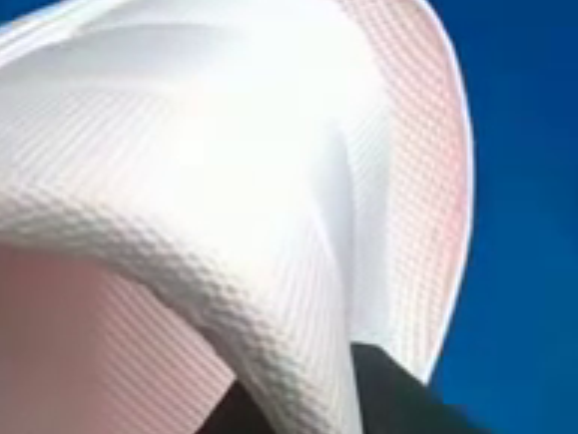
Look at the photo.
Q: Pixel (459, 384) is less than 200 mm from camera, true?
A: No.
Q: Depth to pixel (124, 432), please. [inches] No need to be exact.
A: About 6 in.
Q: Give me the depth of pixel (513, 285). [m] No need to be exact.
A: About 0.47 m.
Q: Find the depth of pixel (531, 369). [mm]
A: About 450 mm.
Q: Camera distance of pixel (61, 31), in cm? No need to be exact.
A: About 13 cm.
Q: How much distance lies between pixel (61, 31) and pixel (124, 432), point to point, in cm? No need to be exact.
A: About 6 cm.
